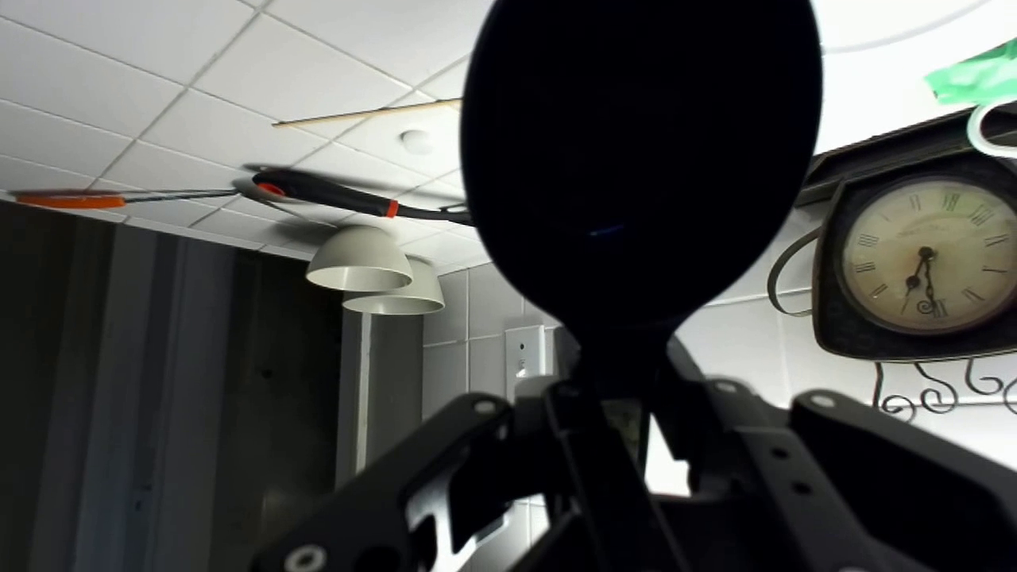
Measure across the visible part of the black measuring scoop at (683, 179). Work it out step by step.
Real size ≈ 7.7 cm
Endpoints: (463, 179), (803, 179)
Apparent size = 803 - 463 = 340 px
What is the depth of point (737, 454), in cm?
9.8
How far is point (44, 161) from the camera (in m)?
0.528
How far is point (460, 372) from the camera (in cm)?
89.6
